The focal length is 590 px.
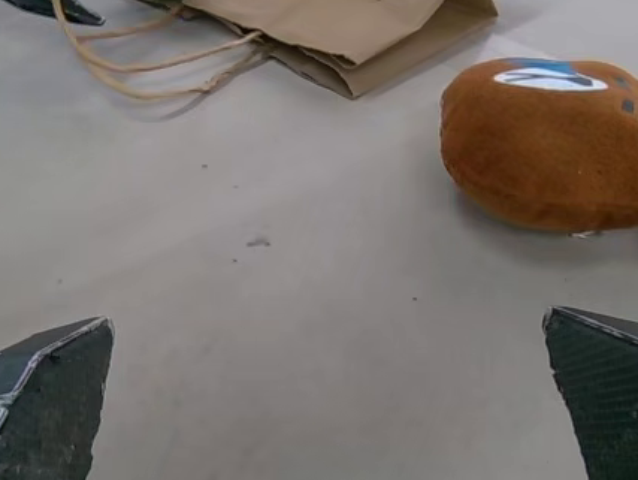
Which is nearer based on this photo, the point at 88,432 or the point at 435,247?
the point at 88,432

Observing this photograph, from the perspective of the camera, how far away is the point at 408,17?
30.4 centimetres

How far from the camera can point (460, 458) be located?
15.6cm

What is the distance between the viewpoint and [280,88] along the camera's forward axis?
0.934 ft

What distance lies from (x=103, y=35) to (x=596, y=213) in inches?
9.99

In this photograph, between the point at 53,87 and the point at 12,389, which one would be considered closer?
the point at 12,389

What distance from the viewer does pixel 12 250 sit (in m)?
0.198

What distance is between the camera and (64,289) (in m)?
0.188

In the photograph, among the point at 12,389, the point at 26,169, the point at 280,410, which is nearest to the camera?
the point at 12,389

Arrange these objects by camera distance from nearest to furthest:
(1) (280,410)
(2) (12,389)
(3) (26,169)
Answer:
(2) (12,389), (1) (280,410), (3) (26,169)

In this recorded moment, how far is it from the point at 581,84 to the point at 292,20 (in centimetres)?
16.0

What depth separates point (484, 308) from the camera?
7.60 inches

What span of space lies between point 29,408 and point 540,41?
12.96 inches

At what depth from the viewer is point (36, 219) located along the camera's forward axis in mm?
210

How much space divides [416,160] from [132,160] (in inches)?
4.60

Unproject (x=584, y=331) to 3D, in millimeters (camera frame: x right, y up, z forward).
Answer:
(41, -14, 94)

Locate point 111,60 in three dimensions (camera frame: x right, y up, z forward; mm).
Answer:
(-105, 91, 295)

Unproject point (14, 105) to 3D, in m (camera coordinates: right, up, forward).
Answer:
(-0.140, 0.062, 0.262)

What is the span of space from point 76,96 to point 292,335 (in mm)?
167

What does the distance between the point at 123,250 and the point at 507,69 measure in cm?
15.4

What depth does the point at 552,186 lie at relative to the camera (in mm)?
206

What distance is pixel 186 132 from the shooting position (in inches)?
10.07

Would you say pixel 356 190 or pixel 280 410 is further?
pixel 356 190
